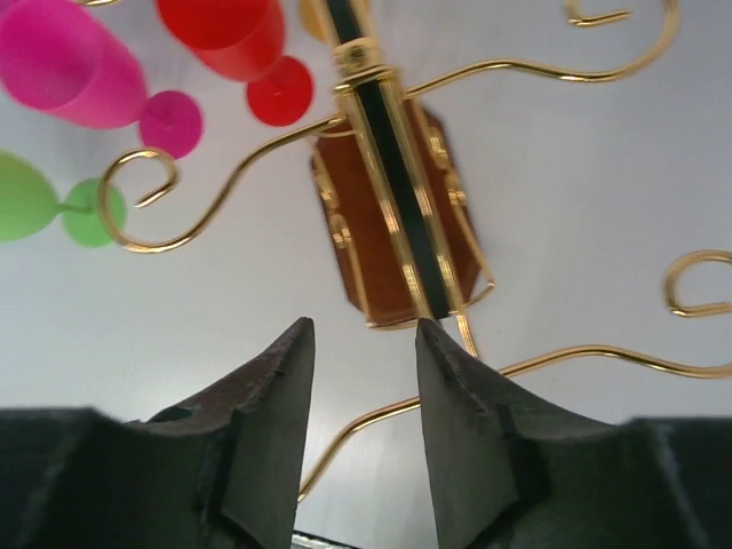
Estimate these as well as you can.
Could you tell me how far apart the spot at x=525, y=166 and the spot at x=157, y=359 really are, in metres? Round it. 0.44 metres
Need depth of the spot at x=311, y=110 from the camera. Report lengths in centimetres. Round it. 47 centimetres
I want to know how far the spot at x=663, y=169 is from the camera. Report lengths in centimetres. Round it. 43 centimetres
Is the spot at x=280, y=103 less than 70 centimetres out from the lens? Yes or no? yes
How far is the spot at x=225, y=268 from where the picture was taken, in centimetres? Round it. 47 centimetres
